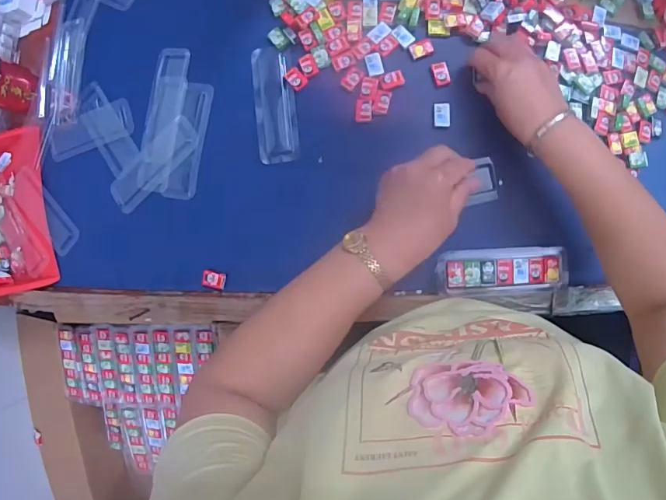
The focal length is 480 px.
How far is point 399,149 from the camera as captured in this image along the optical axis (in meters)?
0.51

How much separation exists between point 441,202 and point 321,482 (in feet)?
0.86

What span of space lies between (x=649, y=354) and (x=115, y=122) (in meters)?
0.64

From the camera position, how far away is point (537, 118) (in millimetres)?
409

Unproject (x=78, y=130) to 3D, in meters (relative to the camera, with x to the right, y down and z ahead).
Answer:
(-0.342, -0.153, 0.560)

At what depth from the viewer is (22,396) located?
0.82 m

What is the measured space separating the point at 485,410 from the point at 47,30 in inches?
28.94

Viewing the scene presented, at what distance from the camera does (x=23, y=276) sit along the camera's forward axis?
58.5 cm

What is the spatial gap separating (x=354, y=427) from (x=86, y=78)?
22.12 inches

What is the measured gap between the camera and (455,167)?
0.44 meters

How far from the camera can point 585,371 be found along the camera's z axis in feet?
0.89

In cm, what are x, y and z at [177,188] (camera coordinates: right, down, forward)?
(-18.7, -7.1, 55.1)

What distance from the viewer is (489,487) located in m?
0.21

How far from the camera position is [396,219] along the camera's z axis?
1.355ft

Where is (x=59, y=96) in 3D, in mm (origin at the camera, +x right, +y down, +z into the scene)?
(-381, -205, 559)

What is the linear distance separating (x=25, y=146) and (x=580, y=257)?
0.74m

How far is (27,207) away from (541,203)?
2.221 feet

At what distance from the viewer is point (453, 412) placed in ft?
0.88
